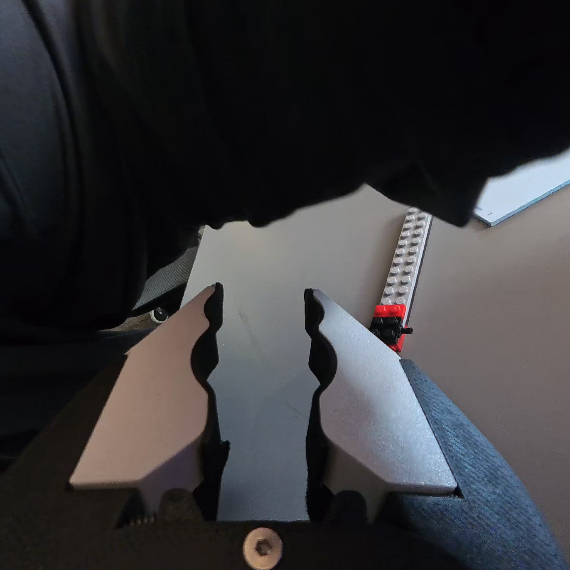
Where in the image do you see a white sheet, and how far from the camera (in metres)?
(556,175), 0.209 metres

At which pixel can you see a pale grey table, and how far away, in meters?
(512, 352), 0.152 meters

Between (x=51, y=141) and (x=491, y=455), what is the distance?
0.168 m

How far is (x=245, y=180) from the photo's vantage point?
12.2cm

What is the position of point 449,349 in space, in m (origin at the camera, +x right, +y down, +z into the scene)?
(0.080, 0.033, 0.167)

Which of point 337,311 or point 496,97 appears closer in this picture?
point 496,97

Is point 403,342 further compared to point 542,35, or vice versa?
point 403,342

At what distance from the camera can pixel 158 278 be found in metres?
0.530

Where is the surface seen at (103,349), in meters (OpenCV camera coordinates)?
(-0.114, 0.042, 0.199)

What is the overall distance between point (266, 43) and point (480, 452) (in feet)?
0.331

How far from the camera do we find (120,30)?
115 mm

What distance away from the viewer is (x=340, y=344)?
0.100m

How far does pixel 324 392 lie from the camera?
8.2cm

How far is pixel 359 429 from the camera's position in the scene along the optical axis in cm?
7.2

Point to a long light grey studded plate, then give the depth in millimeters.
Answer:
(405, 266), 212 millimeters

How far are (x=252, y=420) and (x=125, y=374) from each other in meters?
0.132

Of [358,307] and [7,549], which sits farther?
[358,307]

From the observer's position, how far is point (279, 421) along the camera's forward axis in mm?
187

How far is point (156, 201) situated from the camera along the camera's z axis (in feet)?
0.505
